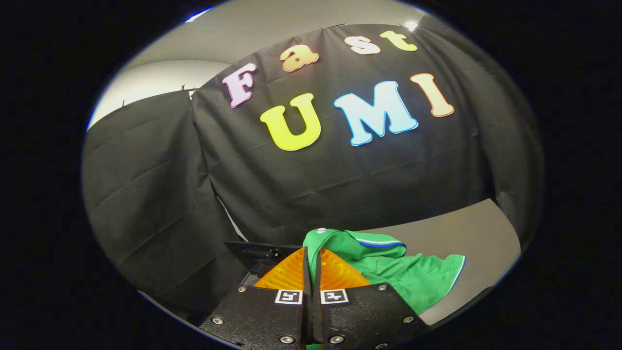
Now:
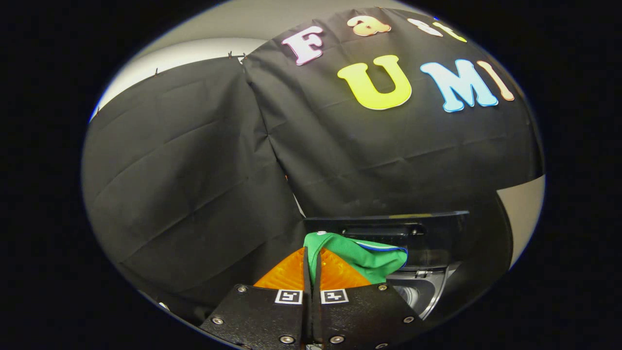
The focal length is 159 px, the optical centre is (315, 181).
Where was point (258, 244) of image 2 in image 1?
[208, 261]
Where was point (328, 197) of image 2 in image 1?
[258, 223]
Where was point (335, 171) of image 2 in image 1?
[260, 202]
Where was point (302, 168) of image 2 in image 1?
[235, 201]
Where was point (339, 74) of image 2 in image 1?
[261, 118]
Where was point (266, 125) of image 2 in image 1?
[206, 164]
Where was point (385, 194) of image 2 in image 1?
[303, 220]
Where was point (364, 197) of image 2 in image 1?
[286, 222]
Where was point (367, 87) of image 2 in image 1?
[283, 130]
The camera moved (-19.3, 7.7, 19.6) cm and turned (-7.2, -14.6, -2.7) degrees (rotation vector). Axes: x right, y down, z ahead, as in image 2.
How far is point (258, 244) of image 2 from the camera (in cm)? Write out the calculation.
In image 1: (208, 261)
Lens distortion: too large to triangulate
Depth by eye: about 70.2 cm
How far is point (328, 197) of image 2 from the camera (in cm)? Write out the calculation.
In image 1: (258, 223)
Lens distortion: too large to triangulate
Depth by eye: about 84.0 cm
